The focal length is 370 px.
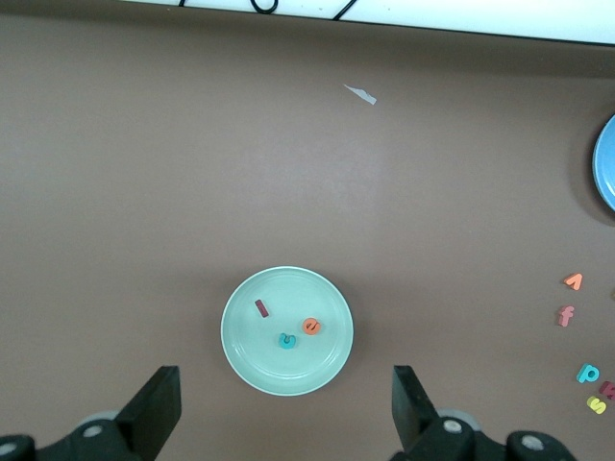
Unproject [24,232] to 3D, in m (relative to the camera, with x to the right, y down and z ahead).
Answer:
(-0.447, -0.003, 0.576)

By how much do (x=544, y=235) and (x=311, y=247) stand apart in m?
0.360

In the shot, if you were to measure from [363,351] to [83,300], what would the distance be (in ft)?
1.471

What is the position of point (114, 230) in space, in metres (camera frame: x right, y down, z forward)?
(-0.304, -0.006, 0.575)

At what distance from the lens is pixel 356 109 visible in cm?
56.5

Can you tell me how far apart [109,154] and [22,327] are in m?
0.308

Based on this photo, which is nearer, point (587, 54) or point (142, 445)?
point (142, 445)

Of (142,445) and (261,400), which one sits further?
(261,400)

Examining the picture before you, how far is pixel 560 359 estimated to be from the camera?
0.581 meters

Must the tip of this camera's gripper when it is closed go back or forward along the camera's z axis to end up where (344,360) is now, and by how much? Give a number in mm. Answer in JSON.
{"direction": "forward", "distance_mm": 393}

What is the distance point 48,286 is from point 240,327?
0.311 meters

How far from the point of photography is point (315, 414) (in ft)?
1.929

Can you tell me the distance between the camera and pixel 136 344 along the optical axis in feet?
1.916

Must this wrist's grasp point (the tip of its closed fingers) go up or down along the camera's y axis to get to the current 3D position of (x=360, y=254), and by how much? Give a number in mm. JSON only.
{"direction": "up", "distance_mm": 31}

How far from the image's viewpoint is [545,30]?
54.2 cm

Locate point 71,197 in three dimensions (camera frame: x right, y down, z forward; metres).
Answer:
(-0.370, -0.058, 0.573)

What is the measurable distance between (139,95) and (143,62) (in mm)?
49

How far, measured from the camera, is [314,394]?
0.586 meters

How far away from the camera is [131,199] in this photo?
0.573 m

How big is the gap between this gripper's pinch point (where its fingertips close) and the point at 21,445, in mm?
94

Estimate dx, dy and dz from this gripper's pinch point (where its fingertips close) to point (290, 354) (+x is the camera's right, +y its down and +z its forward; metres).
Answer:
(-0.020, 0.124, 0.414)

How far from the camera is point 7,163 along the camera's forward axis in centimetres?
57.0

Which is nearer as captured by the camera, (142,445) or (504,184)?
(142,445)

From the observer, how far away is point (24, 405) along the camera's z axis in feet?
1.935

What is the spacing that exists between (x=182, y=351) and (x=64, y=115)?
407mm
